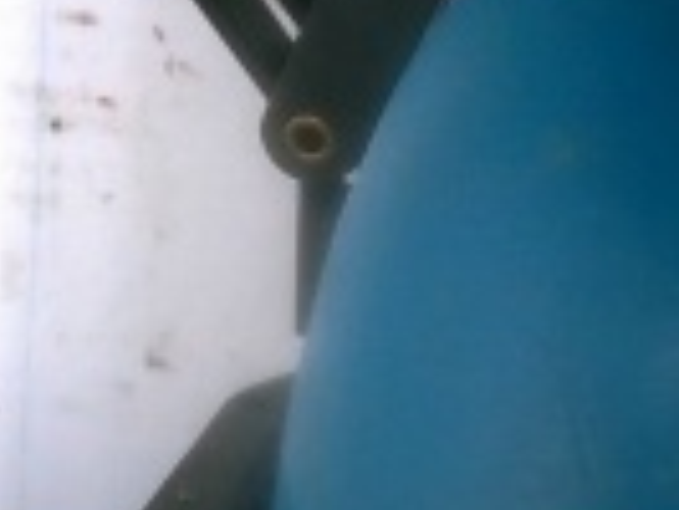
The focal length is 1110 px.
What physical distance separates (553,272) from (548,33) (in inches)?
0.67

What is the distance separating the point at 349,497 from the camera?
0.07 meters

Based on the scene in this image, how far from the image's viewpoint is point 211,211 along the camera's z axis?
0.35m

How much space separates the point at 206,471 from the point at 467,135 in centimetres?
3.5

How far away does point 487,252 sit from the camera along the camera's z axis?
6.7cm

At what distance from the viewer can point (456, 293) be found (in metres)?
0.07

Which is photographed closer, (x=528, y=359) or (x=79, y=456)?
(x=528, y=359)

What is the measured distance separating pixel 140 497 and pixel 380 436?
1.038 ft

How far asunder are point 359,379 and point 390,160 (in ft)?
0.05

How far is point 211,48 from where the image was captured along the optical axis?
34.0cm

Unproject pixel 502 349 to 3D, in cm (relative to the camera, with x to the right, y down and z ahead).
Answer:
(1.0, 0.6, 6.5)

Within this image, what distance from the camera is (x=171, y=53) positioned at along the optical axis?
1.126ft

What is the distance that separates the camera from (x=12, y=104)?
355 mm

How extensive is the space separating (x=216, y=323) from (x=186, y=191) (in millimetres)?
41

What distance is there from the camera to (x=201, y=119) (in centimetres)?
34.5

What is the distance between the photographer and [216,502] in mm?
83

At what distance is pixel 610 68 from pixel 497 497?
0.03 m

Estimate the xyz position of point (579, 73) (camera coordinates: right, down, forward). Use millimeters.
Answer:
(15, -11, 70)

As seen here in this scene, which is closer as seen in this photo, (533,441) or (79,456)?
(533,441)

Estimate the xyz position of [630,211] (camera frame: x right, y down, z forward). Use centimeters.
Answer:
(1.7, -0.3, 6.5)
